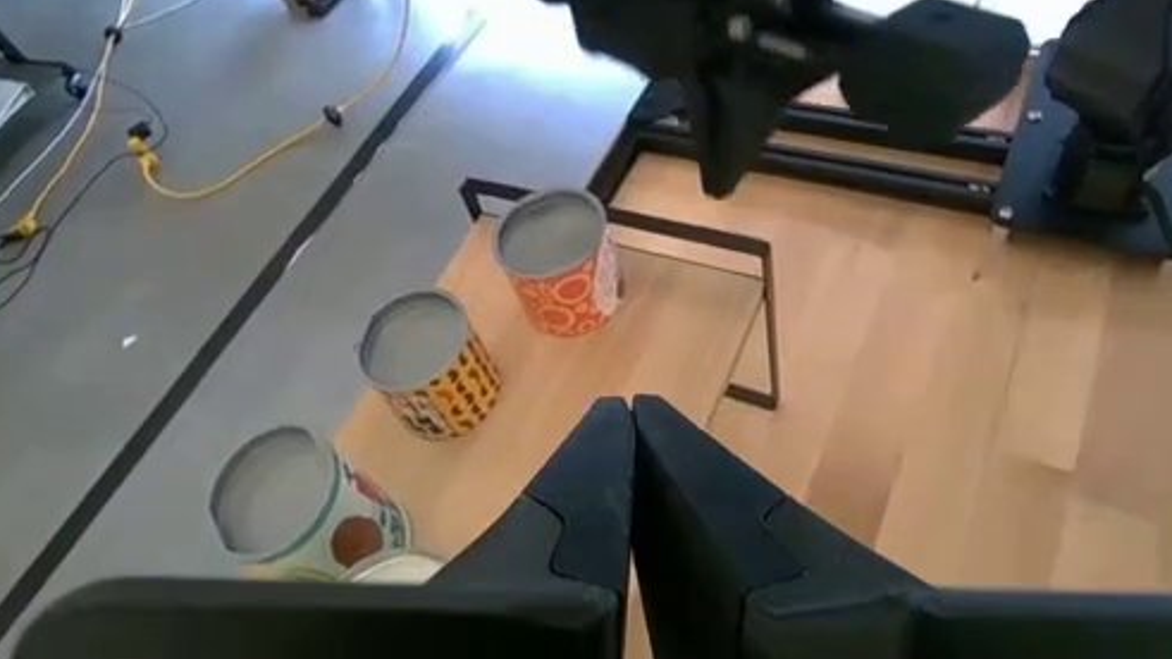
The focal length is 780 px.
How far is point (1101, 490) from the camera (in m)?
0.46
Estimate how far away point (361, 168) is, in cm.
220.4
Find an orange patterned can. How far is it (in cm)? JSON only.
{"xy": [552, 242], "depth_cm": 42.7}
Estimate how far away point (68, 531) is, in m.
1.72
